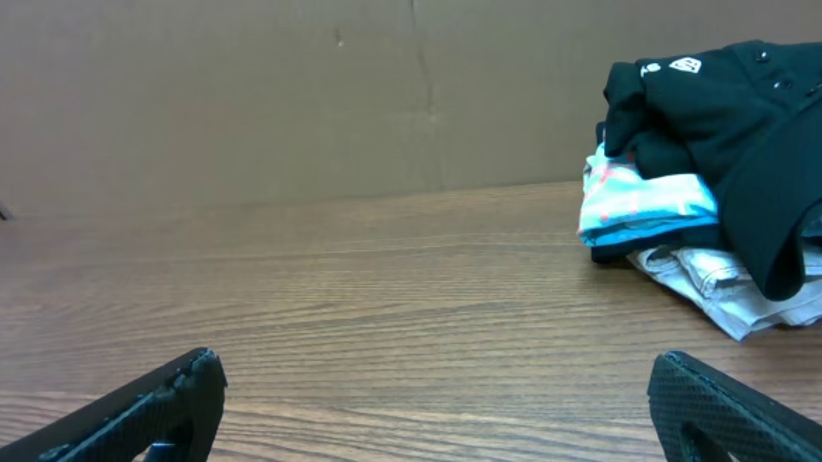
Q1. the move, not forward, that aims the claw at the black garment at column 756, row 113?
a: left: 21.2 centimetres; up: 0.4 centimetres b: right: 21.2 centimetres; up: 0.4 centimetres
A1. b

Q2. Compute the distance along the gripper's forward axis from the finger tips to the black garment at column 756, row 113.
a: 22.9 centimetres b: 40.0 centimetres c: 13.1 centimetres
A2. a

